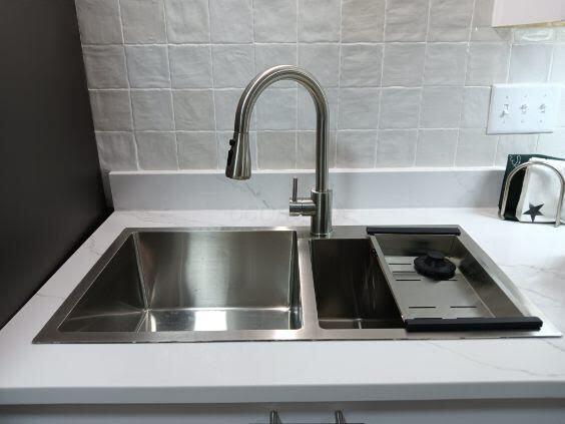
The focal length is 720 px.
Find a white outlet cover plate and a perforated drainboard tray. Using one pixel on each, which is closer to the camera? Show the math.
White outlet cover plate: at (523, 108), depth ~ 157.7 cm
Perforated drainboard tray: at (433, 293), depth ~ 134.8 cm
Comparison: 134.8 < 157.7
Closer to the camera: perforated drainboard tray
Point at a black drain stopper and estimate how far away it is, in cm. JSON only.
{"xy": [435, 266], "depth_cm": 141.4}
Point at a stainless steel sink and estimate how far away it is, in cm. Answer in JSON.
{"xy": [258, 287], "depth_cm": 154.1}
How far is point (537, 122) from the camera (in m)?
1.58
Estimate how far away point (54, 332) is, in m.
1.18
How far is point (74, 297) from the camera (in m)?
1.27
